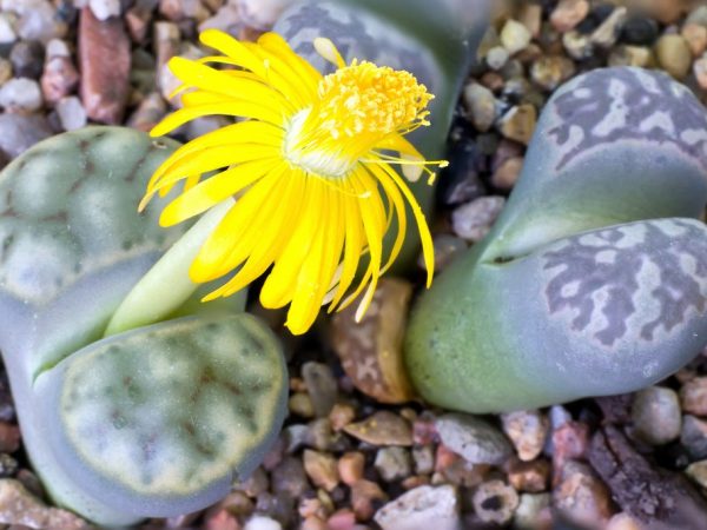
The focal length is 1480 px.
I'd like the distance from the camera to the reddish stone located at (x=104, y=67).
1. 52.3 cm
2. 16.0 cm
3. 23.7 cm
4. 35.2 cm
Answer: 2. 16.0 cm
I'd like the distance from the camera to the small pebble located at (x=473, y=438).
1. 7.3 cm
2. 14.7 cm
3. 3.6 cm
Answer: 2. 14.7 cm
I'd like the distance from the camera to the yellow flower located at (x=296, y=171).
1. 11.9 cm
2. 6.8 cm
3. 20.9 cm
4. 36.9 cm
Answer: 1. 11.9 cm
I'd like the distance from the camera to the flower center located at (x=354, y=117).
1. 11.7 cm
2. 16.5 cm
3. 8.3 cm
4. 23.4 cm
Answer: 1. 11.7 cm
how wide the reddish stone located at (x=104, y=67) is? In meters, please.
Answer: 0.005 m
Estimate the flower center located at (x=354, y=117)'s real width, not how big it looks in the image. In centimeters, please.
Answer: 0.7 cm
